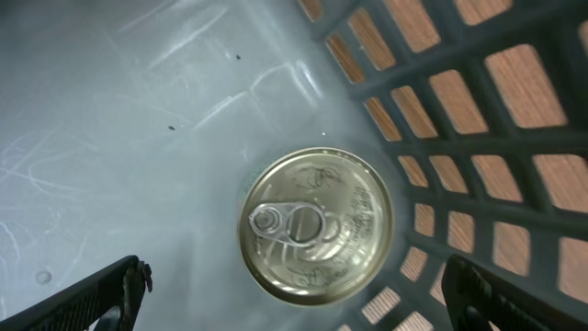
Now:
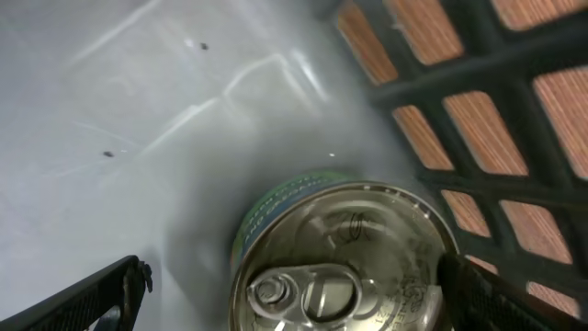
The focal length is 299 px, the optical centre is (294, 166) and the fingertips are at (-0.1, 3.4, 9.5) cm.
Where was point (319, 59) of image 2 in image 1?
[315, 67]
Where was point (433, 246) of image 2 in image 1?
[373, 192]
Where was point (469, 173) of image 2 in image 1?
[409, 140]
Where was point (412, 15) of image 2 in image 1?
[369, 41]
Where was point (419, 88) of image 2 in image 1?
[376, 86]
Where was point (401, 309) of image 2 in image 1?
[354, 236]
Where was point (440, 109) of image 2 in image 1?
[390, 98]
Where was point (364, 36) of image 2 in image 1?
[344, 52]
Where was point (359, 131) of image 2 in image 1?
[343, 117]
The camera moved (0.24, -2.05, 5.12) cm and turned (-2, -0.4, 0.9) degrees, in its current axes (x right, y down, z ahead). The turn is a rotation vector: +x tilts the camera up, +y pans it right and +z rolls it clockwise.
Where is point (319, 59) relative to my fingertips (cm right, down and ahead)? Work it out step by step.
In image 1: (315, 67)
Lens distortion: small
Without the rotation = (315, 67) rotated by (2, 0.4, -0.9) degrees = (316, 55)
Disparity in y = 55 - 59 = -4 px, too small to triangulate
Depth ~ 11.5 cm
Right of the camera = (x - centre x) * depth / focal length = (319 - 294) * 11.5 / 299 = 1.0 cm
Down from the camera = (y - centre y) * depth / focal length = (59 - 166) * 11.5 / 299 = -4.1 cm
From the fingertips = (right, down, depth) - fingertips = (1.0, -4.1, 11.5) - (-0.1, 3.4, 9.5) = (1.1, -7.5, 2.0) cm
Between the fingers? no
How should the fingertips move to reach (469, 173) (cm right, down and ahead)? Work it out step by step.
In image 1: (409, 140)
Lens distortion: small
Without the rotation = (409, 140) rotated by (2, 0.4, -0.9) degrees = (411, 128)
Disparity in x = 411 - 469 = -58 px
Pixels from centre = 411 - 294 = 117 px
Depth = (focal length * move right - pixels from centre * move ahead) / disparity = (299 * 0.24 - 117 * 5.12) / (-58) = (71.76 - 599.04) / (-58) = -527.28 / (-58) = 9.1 cm
Right of the camera = (x - centre x) * depth / focal length = (469 - 294) * 9.1 / 299 = 5.3 cm
Down from the camera = (y - centre y) * depth / focal length = (173 - 166) * 9.1 / 299 = 0.2 cm
From the fingertips = (right, down, depth) - fingertips = (5.3, 0.2, 9.1) - (-0.1, 3.4, 9.5) = (5.4, -3.2, -0.4) cm
Between the fingers? no
